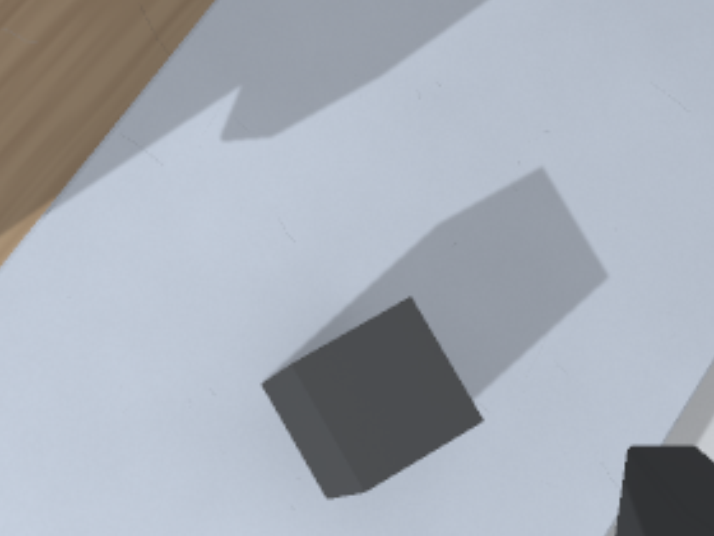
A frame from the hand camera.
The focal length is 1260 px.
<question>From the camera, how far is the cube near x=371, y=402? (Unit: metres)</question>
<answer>That's 0.200 m.</answer>
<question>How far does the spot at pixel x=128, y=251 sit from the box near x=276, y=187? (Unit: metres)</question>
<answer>It comes to 0.029 m.</answer>
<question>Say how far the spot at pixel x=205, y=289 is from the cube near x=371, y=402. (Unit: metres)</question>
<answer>I get 0.039 m.</answer>
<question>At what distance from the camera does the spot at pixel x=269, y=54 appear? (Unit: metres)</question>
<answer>Around 0.233 m.</answer>
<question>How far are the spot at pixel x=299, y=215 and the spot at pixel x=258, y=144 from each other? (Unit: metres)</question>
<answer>That's roughly 0.015 m.</answer>
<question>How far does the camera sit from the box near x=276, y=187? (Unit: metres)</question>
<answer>Looks like 0.228 m.</answer>
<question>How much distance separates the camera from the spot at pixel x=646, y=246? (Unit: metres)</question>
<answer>0.246 m.</answer>
